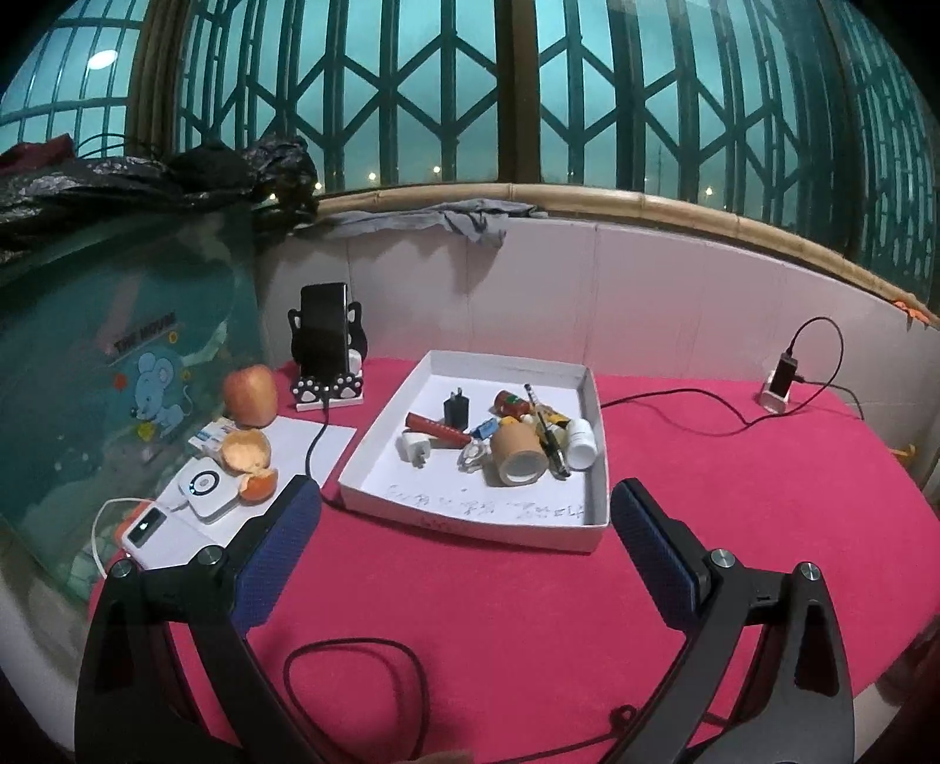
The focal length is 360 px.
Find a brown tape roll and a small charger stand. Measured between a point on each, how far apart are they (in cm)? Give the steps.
Brown tape roll: at (520, 460), depth ≈ 35.9 cm
Small charger stand: at (771, 401), depth ≈ 46.8 cm
Offset in the image plane ≈ 48.5 cm
Depth offset = 46.8 − 35.9 = 10.9 cm
Distance = √(offset in the image plane² + depth offset²) = √(48.5² + 10.9²) = 49.7 cm
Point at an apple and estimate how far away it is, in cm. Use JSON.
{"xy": [249, 391], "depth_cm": 41.7}
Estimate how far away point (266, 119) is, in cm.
60.6
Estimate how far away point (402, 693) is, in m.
0.186
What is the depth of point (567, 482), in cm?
37.3
